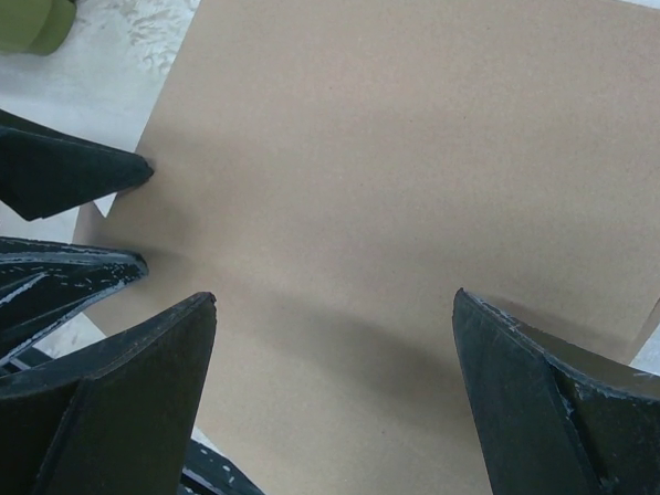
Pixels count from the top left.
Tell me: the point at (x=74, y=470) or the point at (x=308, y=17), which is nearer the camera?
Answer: The point at (x=74, y=470)
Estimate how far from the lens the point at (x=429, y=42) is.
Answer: 17.4cm
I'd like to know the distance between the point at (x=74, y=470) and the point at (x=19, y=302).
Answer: 13.4cm
